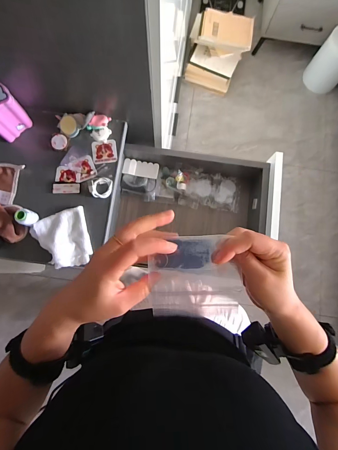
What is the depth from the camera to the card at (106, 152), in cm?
60.5
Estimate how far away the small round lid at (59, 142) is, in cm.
59.8
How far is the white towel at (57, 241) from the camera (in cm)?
54.4
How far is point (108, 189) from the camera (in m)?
0.581
